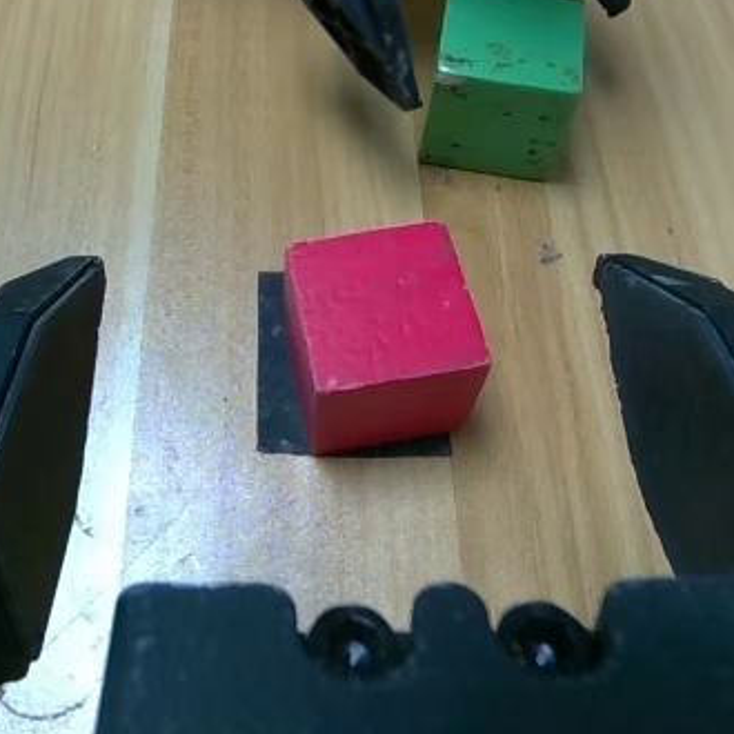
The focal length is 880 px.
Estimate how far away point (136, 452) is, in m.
0.223
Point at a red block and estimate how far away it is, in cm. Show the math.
Location: (388, 332)
Edges: (369, 232), (406, 438)
Apparent size = √((406 - 369)² + (438 - 232)²) = 209 px
Actual size ≈ 5.2 cm
Depth = focal length × actual size / apparent size = 880 × 5.2 / 209 = 21.9 cm
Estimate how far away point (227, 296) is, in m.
0.249
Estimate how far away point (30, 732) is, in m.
0.187
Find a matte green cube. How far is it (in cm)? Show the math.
Location: (506, 92)
Edges: (439, 68), (579, 94)
Apparent size = √((579 - 439)² + (94 - 68)²) = 142 px
Actual size ≈ 3.9 cm
Depth = focal length × actual size / apparent size = 880 × 3.9 / 142 = 24.2 cm
